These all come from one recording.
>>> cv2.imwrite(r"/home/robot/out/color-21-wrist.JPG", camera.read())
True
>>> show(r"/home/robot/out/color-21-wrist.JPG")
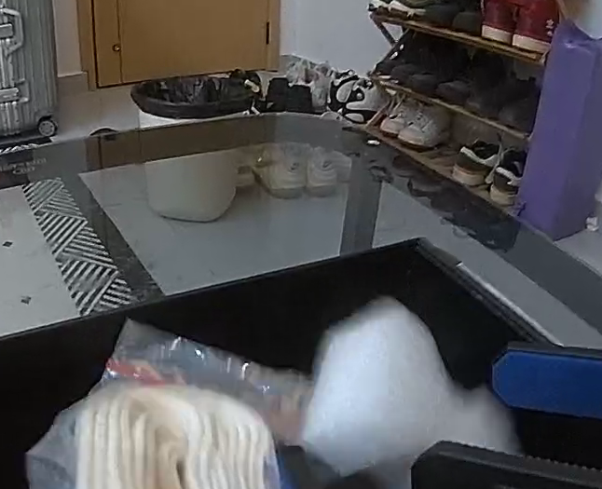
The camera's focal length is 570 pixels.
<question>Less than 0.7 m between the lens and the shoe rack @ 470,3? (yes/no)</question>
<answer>No</answer>
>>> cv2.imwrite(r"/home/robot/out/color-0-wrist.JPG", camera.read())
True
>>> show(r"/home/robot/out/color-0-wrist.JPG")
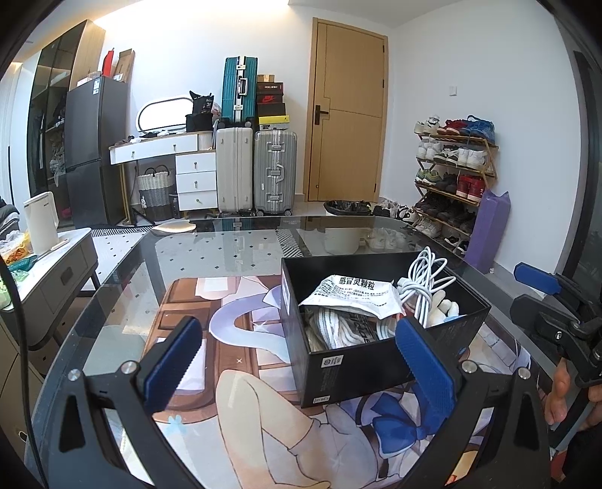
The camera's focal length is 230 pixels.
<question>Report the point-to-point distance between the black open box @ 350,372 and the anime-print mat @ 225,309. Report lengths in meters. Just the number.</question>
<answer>0.169</answer>
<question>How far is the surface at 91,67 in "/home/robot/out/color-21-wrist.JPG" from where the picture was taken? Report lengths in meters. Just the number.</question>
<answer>2.200</answer>
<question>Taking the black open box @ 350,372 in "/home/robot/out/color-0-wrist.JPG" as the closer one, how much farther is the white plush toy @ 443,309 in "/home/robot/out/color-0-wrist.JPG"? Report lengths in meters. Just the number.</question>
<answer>0.055</answer>
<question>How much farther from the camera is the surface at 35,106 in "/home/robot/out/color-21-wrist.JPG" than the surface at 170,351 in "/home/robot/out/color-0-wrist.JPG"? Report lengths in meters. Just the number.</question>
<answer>1.590</answer>
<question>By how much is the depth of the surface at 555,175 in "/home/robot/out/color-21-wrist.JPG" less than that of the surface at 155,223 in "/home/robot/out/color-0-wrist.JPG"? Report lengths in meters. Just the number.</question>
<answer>0.405</answer>
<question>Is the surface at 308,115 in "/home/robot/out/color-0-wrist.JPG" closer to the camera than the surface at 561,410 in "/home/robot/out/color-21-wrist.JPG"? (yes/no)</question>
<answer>No</answer>
